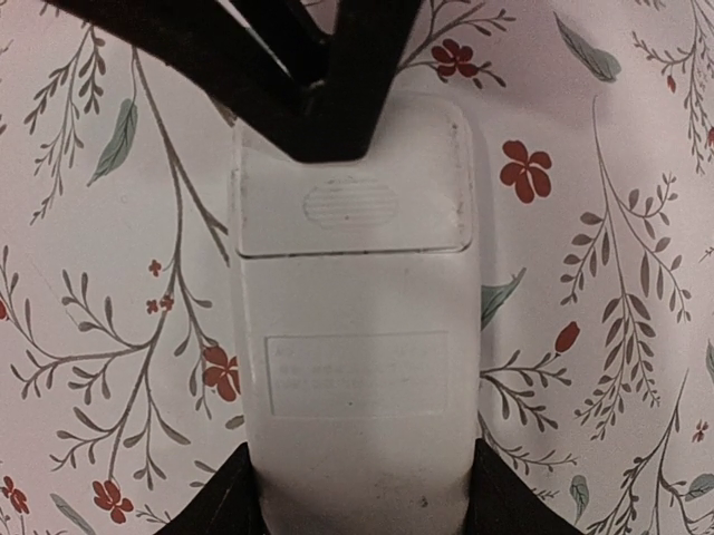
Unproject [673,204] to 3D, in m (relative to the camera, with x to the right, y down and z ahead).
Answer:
(0.104, -0.020, 0.095)

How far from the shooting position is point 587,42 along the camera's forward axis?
0.09 meters

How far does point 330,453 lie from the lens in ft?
0.25

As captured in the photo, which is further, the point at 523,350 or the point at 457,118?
the point at 523,350

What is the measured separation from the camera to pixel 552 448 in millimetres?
98

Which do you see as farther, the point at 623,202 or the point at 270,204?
the point at 623,202

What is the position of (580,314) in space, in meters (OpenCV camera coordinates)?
(0.063, 0.014, 0.096)

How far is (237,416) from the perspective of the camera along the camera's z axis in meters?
0.09

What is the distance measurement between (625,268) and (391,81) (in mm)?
91

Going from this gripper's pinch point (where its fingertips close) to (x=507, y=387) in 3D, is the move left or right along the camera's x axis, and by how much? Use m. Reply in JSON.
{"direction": "right", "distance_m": 0.040}

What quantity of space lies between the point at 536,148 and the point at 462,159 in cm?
3.4

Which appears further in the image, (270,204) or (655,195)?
(655,195)

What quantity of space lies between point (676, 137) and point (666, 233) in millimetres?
35

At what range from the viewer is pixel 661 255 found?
9.6cm

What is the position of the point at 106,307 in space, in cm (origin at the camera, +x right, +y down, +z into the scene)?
(-7.2, 1.2, 9.2)

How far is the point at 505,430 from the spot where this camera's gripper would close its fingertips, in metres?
0.04

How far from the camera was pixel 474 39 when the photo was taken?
0.297ft

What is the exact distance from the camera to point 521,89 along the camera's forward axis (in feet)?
0.30

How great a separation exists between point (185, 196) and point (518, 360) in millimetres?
99

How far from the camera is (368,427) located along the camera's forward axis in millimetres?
77

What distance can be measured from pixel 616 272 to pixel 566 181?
3.2 centimetres

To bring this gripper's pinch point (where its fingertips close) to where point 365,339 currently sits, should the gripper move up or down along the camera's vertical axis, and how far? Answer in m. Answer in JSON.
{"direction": "up", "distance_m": 0.038}

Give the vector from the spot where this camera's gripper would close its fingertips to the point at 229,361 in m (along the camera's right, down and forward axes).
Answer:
(-0.035, -0.028, 0.000)

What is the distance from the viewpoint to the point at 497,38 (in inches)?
3.57
